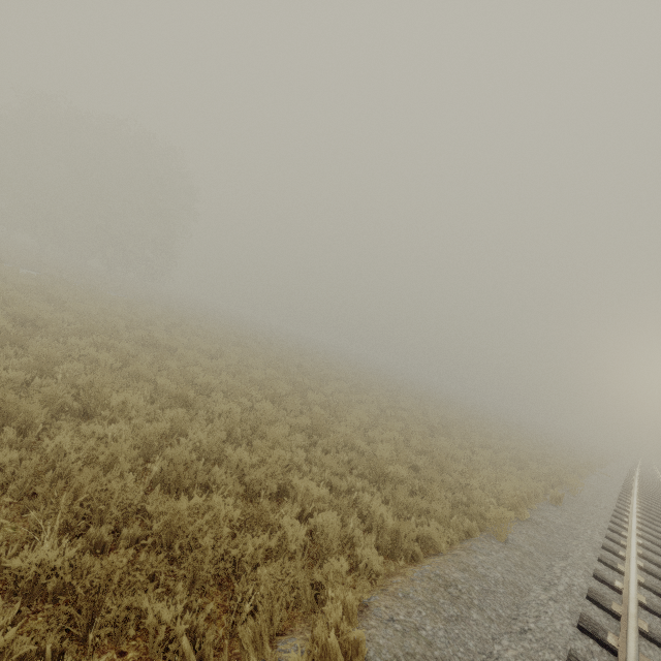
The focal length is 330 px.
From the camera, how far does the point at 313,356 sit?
30953 millimetres

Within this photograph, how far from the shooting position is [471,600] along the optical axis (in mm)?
4168

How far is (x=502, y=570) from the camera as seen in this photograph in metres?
5.14

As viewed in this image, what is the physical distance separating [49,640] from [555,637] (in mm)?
5040

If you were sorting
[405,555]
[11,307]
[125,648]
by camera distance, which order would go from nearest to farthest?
[125,648] < [405,555] < [11,307]

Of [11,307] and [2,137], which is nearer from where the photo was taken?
[11,307]

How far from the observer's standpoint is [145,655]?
2.80m

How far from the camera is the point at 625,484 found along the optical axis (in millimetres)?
17906

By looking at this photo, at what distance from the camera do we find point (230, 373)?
41.0ft

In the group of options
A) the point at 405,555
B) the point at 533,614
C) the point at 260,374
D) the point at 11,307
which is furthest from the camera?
the point at 260,374

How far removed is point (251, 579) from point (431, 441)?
419 inches

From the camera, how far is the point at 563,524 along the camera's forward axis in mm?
8367

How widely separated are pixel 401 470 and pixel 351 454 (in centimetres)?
135

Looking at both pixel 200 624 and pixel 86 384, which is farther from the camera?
pixel 86 384

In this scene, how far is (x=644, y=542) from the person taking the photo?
28.8 ft

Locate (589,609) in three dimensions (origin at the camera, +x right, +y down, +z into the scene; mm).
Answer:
(3624, 3913, 4629)

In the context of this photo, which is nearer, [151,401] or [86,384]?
[86,384]

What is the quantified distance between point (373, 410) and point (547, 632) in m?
11.2

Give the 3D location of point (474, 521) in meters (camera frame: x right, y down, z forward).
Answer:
(2.98, 3.94, 6.84)

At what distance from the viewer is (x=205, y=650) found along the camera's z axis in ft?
8.91
